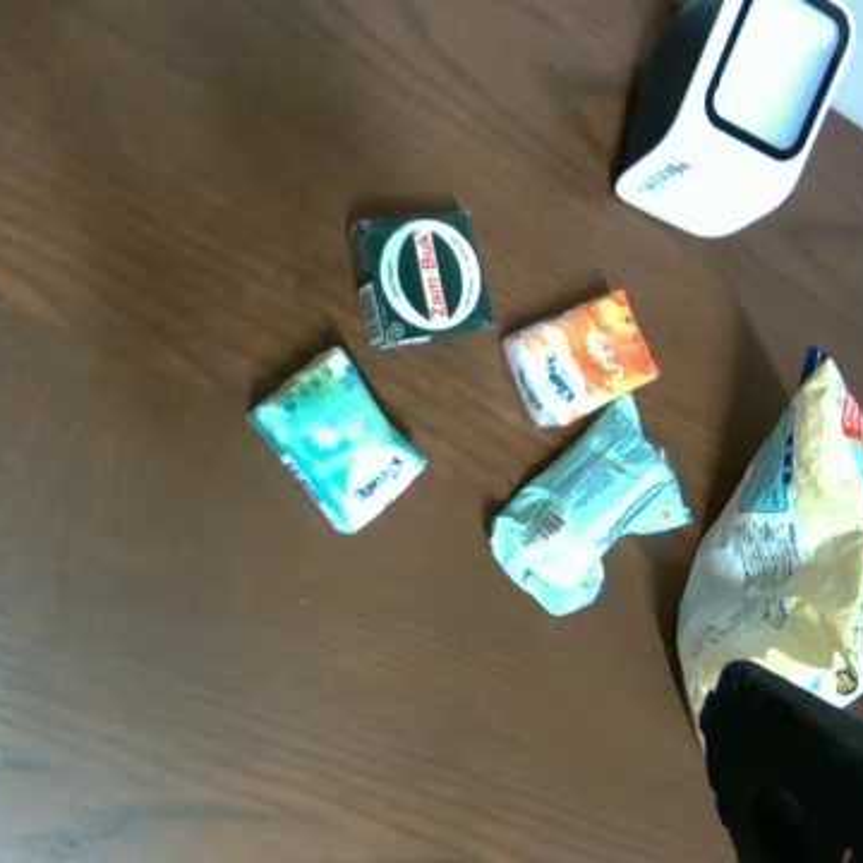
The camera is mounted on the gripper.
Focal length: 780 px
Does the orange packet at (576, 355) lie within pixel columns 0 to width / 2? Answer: no
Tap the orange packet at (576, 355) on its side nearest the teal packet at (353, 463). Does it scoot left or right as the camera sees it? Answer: right
